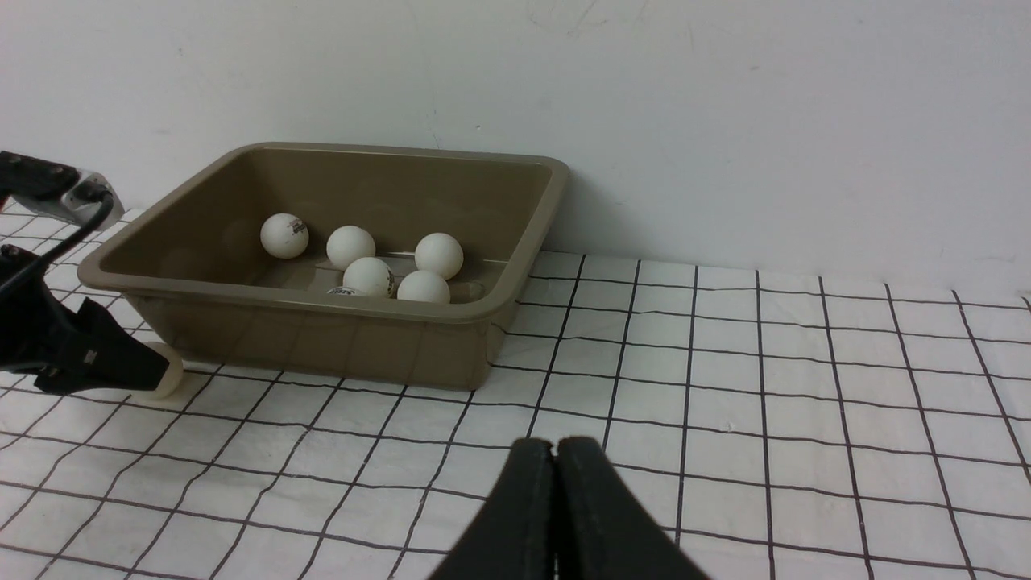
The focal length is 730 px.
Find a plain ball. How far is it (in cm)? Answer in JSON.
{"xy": [438, 250], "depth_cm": 59.3}
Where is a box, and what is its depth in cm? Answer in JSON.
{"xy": [238, 304], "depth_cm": 45.5}
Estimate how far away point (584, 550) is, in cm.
8.3
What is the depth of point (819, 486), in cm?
42.1
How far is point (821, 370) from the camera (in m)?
0.503
